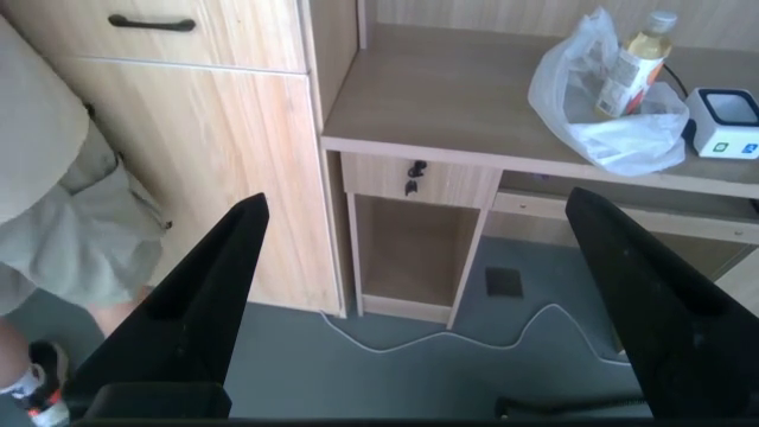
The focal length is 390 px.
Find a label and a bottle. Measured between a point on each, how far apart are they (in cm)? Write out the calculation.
Label: at (633, 72), depth ≈ 64.4 cm
Bottle: at (644, 51), depth ≈ 62.4 cm
Offset across the image ≈ 2.7 cm
Depth offset = 64.4 - 62.4 = 2.0 cm
Straight-line distance = √(offset across the image² + depth offset²) = √(2.7² + 2.0²) = 3.4 cm
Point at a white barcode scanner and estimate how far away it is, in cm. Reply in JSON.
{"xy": [724, 108], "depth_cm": 64.7}
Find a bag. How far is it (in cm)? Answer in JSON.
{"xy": [633, 146], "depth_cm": 57.4}
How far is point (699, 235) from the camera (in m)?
0.72
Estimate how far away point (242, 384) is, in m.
1.03
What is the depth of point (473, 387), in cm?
103.9
